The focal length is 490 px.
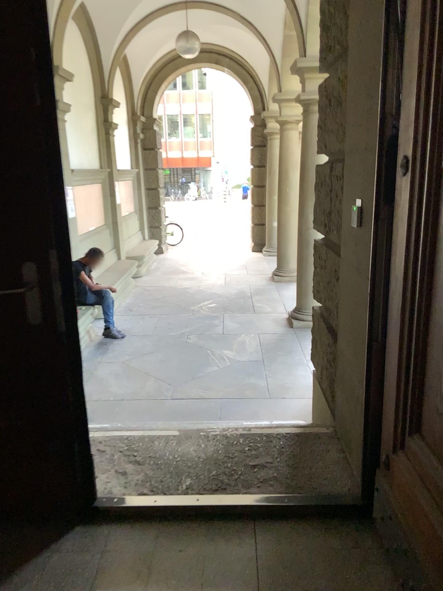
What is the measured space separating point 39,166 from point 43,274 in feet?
1.28

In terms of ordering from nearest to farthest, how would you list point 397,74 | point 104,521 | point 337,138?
1. point 397,74
2. point 104,521
3. point 337,138

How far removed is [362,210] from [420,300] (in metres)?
0.64

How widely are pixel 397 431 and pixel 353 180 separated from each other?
1.38 metres

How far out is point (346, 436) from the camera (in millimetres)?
2500

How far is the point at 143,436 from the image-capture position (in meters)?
2.70

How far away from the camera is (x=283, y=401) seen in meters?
4.62

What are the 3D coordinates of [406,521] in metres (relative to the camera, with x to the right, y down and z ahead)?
(0.61, 0.76, 1.60)

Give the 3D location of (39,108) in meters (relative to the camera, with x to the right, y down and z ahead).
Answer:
(-0.63, -0.62, 1.70)

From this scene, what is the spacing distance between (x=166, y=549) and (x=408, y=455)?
1.01m

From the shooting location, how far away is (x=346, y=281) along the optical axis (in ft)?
7.91

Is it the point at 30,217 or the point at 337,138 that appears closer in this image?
the point at 30,217

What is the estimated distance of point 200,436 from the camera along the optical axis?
8.71 feet

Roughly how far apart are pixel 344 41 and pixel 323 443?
212 centimetres

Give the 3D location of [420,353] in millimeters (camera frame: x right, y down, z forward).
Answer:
(630, 203, 1552)

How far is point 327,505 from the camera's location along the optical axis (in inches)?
83.0

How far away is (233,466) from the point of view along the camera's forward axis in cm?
239

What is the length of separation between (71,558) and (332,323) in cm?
189

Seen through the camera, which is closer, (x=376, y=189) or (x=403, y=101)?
(x=403, y=101)

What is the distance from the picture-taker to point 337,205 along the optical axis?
2.80 m

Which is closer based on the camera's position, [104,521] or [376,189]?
[376,189]

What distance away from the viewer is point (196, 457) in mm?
2455

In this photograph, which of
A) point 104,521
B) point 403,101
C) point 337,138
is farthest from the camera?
point 337,138
